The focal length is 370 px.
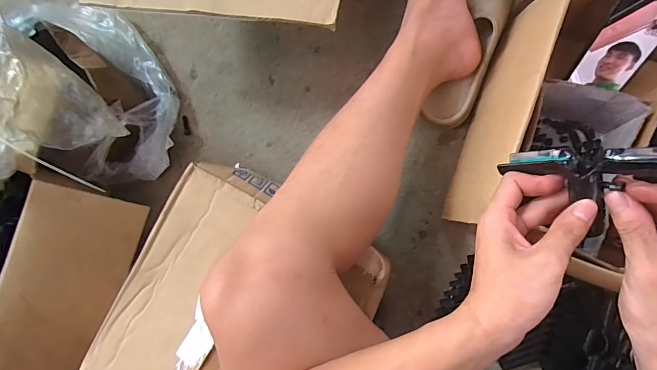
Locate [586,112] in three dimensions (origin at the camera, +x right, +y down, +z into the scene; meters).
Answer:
(0.340, -0.095, 0.460)

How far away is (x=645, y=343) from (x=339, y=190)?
0.269m

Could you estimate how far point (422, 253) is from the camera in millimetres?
524

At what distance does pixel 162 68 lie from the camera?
607mm

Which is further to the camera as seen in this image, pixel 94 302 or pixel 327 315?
pixel 94 302

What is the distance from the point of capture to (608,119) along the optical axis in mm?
452

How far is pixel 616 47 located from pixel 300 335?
0.497m

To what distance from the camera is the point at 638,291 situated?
23.6cm

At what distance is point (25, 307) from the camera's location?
481mm

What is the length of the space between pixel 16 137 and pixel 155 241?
192 mm

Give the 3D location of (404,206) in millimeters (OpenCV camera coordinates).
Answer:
(115, 33, 534)

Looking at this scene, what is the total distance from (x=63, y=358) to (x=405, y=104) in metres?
0.567

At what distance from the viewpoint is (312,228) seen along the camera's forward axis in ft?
1.165

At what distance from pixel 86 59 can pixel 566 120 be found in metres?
0.679

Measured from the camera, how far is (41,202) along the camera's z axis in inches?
18.94

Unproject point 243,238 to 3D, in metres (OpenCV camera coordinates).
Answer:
(-0.081, 0.052, 0.360)

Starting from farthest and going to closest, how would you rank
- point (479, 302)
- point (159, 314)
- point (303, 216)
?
point (159, 314)
point (303, 216)
point (479, 302)

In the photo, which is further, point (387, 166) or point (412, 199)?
point (412, 199)

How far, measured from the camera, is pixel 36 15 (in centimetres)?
53.9

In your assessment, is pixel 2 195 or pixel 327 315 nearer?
pixel 327 315

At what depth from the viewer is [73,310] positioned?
52.8 cm

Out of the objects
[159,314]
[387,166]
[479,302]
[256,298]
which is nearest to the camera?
[479,302]

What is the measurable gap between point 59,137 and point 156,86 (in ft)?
0.530
